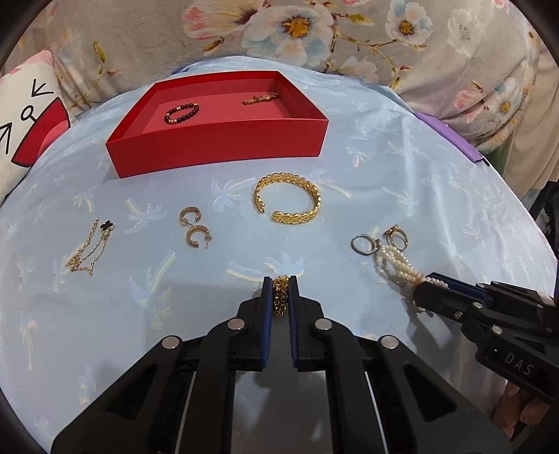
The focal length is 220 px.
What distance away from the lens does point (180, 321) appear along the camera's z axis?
11.1cm

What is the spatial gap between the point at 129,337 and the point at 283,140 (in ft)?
0.729

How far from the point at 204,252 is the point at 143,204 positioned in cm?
8.5

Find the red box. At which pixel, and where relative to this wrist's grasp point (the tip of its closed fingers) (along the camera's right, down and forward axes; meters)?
(216,146), offset (-0.064, -0.116, 0.070)

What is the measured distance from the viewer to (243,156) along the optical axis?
21.9cm

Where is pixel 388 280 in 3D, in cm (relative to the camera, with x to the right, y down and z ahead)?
(8.2, 4.1, 14.4)

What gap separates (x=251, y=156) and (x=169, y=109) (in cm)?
22.9

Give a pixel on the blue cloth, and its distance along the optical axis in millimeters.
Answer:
(402, 175), 242 millimeters

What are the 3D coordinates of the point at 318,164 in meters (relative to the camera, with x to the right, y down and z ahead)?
(0.043, -0.070, 0.233)

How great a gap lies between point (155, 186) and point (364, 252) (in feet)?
0.656

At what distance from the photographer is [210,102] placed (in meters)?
0.324

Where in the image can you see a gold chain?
(280, 297)

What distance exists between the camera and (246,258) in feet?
0.479

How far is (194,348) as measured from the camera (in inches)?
2.68

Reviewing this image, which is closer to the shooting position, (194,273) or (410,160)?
(194,273)

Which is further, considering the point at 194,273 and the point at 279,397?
the point at 194,273

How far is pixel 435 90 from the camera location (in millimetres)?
446

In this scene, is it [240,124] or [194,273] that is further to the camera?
[240,124]

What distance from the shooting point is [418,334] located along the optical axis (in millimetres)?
115

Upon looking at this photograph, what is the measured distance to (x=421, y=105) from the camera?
1.659 ft
